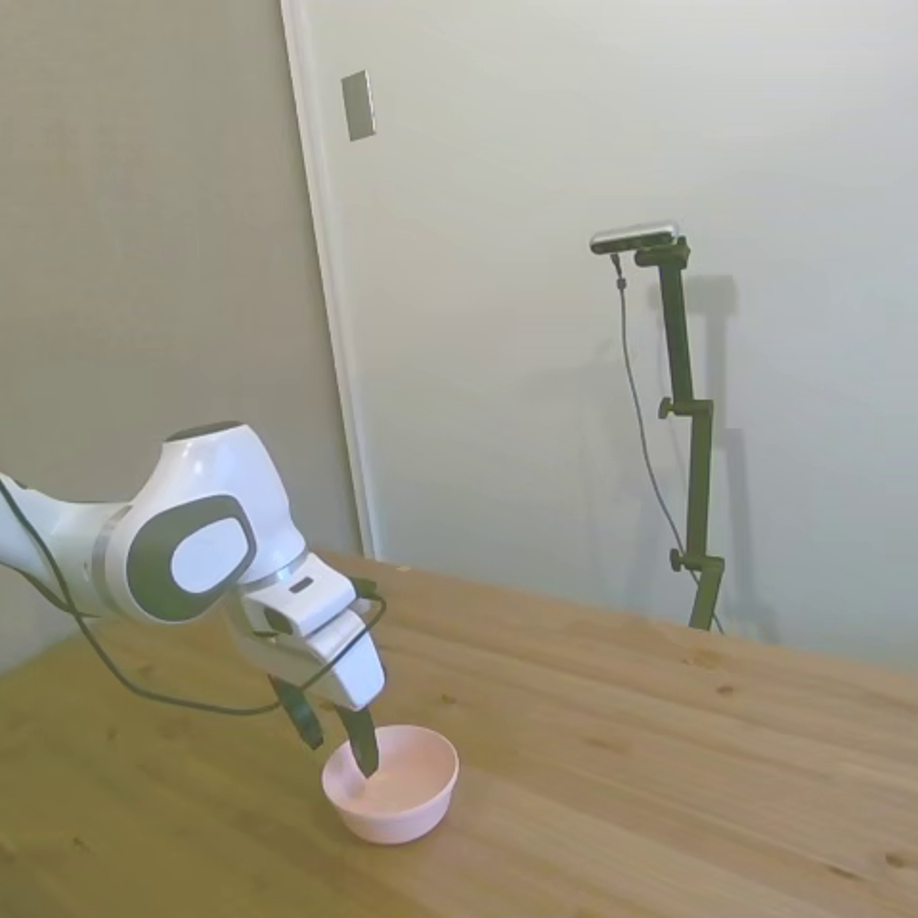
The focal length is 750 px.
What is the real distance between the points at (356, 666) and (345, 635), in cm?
2.7
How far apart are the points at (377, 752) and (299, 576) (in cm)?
18.9
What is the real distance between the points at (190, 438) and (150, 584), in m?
0.124
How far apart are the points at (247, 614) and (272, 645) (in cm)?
6.8
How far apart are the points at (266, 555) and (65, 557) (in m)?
0.157
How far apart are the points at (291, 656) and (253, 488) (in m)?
0.163
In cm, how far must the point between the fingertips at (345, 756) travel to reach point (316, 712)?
5.3
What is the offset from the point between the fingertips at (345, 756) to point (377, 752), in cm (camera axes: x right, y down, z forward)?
3.3, -1.9, -3.8
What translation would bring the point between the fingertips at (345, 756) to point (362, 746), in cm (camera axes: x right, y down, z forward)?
1.9, -3.0, -5.4
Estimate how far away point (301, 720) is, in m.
0.744
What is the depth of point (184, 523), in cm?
55.2
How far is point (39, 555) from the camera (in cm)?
59.4
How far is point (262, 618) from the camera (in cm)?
62.8
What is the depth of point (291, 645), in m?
0.663
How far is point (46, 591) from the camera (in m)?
0.615
